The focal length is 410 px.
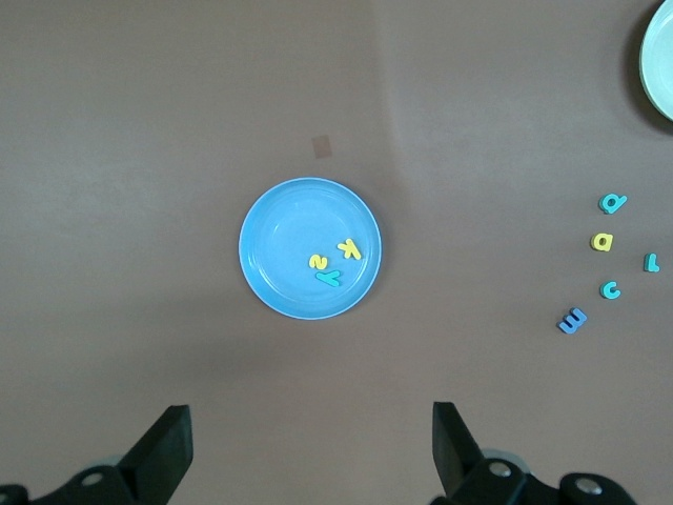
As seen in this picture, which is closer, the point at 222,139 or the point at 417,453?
the point at 222,139

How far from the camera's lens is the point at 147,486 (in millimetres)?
116

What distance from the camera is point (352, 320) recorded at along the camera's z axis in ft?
1.961

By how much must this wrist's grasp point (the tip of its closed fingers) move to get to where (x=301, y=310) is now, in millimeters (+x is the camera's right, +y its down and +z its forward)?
(-45, 15, 420)

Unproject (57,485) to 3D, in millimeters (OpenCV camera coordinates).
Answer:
(-445, 360, 638)

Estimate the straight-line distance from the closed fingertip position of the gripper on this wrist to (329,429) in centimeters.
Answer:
49.5

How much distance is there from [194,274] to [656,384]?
701mm

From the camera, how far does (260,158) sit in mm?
574

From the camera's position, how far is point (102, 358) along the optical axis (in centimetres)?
61.3

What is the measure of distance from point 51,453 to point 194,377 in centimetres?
26.4

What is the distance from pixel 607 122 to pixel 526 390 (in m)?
0.399

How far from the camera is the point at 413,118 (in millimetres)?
564

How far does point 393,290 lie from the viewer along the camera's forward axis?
59.2cm

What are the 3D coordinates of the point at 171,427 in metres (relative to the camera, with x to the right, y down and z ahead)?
(-0.055, 0.056, 0.132)

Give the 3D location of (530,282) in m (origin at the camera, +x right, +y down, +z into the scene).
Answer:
(0.276, 0.037, 0.586)

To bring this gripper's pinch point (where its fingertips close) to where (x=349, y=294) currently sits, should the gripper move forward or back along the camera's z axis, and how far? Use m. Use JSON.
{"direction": "forward", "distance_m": 0.416}

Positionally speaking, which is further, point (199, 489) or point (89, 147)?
point (199, 489)

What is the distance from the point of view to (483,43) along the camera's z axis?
0.550 m

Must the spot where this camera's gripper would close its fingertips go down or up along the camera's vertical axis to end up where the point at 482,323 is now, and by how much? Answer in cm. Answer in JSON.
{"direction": "down", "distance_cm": 3.5}

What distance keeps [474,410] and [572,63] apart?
0.511 m

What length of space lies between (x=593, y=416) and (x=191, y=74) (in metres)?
0.767

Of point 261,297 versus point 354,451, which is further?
point 354,451

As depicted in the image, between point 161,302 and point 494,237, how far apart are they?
49.5 centimetres

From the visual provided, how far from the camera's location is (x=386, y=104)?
56.2cm

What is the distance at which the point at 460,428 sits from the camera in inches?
4.98
